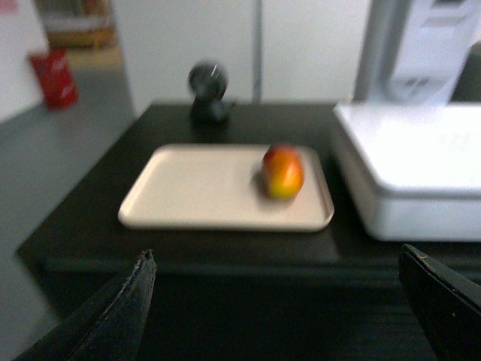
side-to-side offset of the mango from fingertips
Approximately 1.7 inches right.
